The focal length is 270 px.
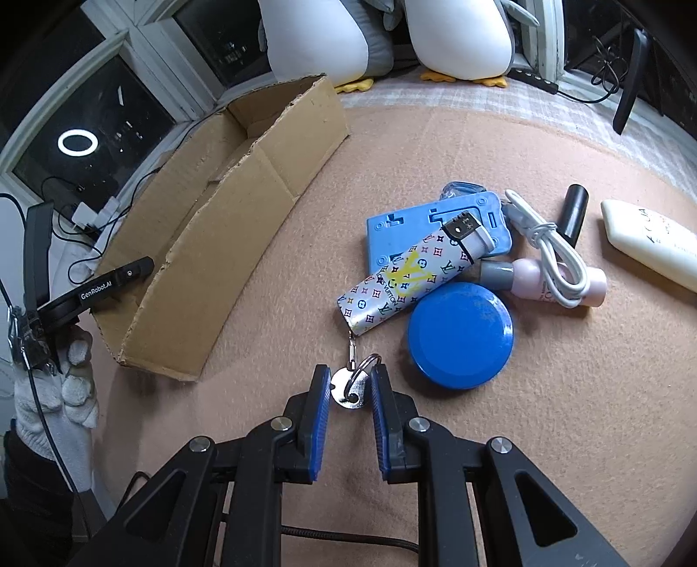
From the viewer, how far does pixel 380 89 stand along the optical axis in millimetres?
250

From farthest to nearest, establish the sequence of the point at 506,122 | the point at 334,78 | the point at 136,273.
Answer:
1. the point at 334,78
2. the point at 136,273
3. the point at 506,122

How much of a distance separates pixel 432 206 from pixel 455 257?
3.9cm

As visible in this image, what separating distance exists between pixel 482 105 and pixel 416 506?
32.0 centimetres

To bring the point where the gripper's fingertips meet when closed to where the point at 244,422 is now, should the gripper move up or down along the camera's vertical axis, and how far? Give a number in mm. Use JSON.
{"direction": "down", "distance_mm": 34}

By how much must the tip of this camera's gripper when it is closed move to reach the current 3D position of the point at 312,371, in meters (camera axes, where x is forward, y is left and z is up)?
(0.011, 0.021, 0.000)

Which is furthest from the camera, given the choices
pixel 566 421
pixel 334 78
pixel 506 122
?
pixel 334 78

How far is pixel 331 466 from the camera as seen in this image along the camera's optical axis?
11.7 centimetres

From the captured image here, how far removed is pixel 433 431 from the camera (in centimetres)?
7.2

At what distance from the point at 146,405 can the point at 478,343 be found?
253mm

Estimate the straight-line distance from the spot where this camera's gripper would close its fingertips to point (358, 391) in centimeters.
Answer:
0.8

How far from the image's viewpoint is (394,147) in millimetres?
190

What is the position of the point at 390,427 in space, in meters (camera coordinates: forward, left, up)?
(0.076, -0.012, -0.038)

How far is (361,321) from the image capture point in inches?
5.14

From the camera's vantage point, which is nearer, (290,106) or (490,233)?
(490,233)

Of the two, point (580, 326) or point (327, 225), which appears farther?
point (327, 225)

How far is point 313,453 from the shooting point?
0.221 feet

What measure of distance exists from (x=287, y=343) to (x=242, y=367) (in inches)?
1.39

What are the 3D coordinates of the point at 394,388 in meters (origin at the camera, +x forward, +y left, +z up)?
(0.123, -0.021, -0.041)

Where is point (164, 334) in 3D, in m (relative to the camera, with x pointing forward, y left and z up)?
(0.126, 0.106, -0.018)

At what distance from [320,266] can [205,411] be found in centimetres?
12.4

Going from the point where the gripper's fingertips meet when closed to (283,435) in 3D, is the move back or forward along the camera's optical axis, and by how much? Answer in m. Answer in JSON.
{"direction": "back", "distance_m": 0.058}

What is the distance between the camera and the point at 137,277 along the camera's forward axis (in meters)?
0.209

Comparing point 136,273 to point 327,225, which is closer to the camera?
point 327,225

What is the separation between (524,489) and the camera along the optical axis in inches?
1.87

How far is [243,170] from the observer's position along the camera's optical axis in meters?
0.135

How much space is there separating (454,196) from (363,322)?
0.085m
